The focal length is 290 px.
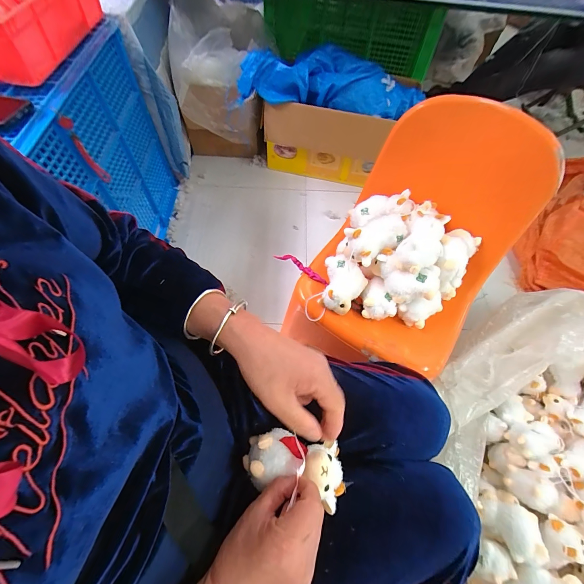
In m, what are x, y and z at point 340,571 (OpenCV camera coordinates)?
(0.050, 0.283, 0.297)

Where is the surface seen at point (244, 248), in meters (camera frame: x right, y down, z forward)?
(-0.174, -0.161, 1.080)

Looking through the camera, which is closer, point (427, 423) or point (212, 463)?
point (212, 463)

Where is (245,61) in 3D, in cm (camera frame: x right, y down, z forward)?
(-14.5, -72.6, 92.5)

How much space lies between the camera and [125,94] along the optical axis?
0.80 m

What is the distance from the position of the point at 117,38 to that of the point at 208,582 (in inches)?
43.06

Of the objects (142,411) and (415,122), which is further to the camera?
(415,122)

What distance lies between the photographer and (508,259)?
1069mm

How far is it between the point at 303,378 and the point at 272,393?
0.03m

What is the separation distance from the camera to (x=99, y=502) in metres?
0.20

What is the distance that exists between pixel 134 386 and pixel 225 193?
1.05 meters

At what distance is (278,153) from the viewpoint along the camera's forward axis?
3.797 ft

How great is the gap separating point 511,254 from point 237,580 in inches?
49.01

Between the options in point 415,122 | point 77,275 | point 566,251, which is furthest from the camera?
point 566,251

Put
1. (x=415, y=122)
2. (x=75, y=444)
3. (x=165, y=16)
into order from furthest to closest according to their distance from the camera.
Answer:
(x=165, y=16)
(x=415, y=122)
(x=75, y=444)

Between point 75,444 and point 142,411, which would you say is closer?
point 75,444

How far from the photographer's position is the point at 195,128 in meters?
1.08

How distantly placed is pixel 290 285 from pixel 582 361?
740 millimetres

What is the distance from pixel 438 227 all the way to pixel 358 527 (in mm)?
461

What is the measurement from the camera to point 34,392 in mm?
173

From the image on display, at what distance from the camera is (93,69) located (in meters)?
0.64

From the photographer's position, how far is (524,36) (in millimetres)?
1184

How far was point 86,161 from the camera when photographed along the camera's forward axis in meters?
0.60
